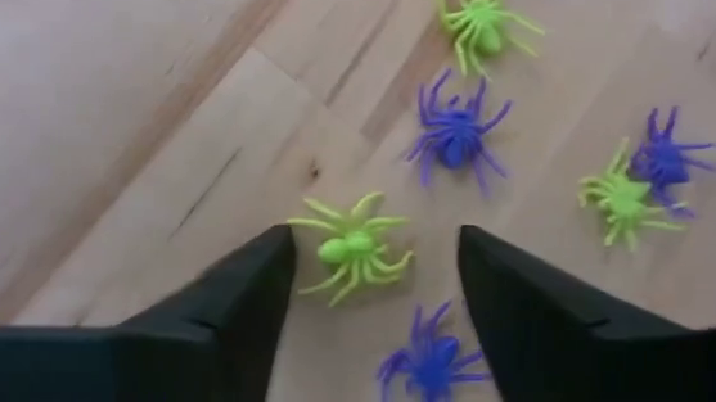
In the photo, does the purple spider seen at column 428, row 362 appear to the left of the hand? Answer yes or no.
No
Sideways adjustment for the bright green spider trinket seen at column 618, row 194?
Approximately 7.4 centimeters right.
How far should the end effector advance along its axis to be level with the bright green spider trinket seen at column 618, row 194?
Close to 1.9 centimeters.
